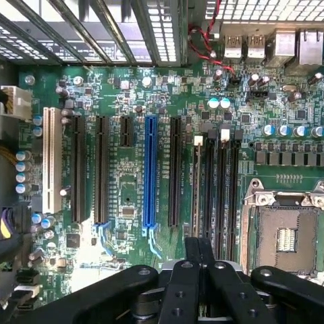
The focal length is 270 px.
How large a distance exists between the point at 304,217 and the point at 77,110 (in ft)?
0.69

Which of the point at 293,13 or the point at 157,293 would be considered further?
the point at 293,13

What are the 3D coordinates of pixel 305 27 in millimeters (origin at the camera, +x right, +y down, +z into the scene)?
(101, -95, 181)

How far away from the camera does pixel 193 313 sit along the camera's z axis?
74 millimetres

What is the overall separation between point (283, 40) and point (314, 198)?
0.413 feet

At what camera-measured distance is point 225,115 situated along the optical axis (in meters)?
0.22

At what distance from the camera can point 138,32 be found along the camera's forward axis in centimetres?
16.4

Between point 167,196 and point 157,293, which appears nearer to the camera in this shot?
point 157,293

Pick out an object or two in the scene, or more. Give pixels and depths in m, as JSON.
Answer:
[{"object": "motherboard", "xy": [131, 189], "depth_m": 0.229}]

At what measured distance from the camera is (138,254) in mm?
229

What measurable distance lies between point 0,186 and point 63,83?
100 millimetres

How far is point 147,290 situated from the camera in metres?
0.10

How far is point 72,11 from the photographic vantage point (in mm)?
144

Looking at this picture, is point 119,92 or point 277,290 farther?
point 119,92

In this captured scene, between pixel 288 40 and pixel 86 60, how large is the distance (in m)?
0.16

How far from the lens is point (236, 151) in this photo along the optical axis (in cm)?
21.6

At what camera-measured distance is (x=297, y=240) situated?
0.21 meters

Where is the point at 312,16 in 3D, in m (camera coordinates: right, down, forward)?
(0.098, -0.096, 0.168)
